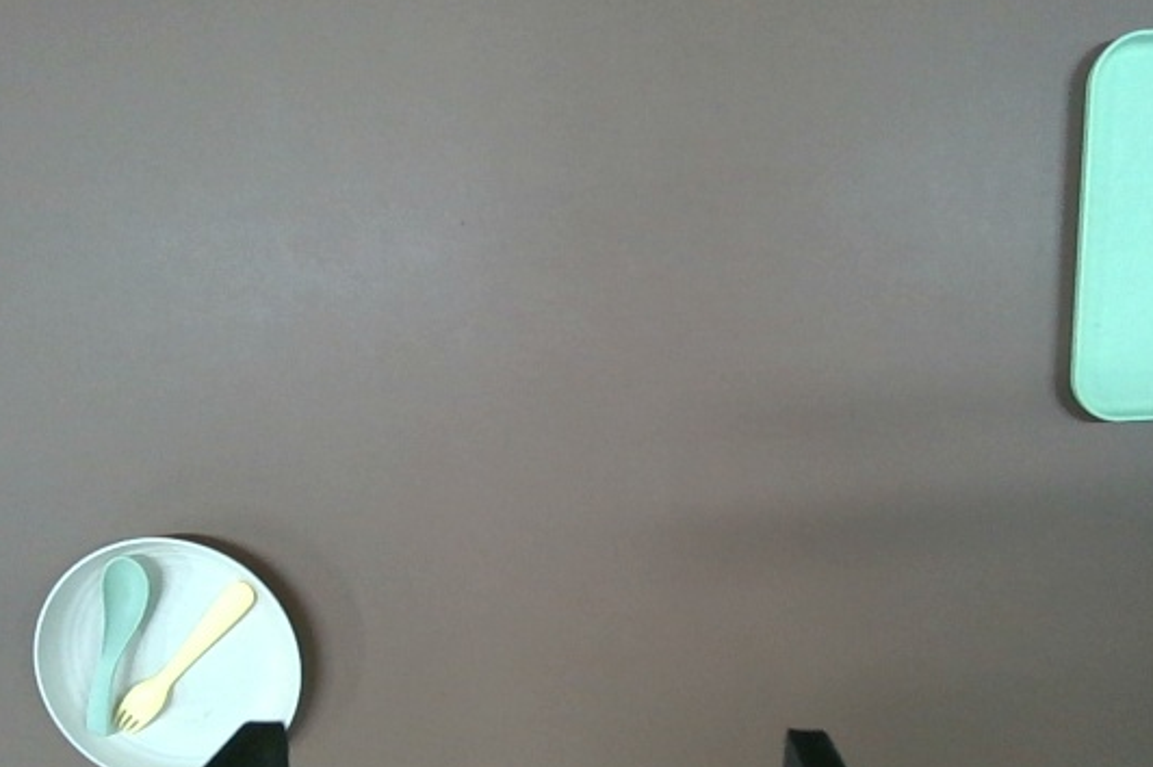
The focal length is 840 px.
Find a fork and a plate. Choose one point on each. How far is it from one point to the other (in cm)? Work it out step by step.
Fork: at (185, 655), depth ≈ 63.7 cm
Plate: at (217, 687), depth ≈ 64.7 cm
Difference in the image plane ≈ 3.4 cm
Depth difference = 64.7 - 63.7 = 1.0 cm
Straight-line distance = √(difference in the image plane² + depth difference²) = √(3.4² + 1.0²) = 3.5 cm
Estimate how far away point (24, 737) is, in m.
0.656
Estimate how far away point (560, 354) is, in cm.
60.2
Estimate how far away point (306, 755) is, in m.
0.658
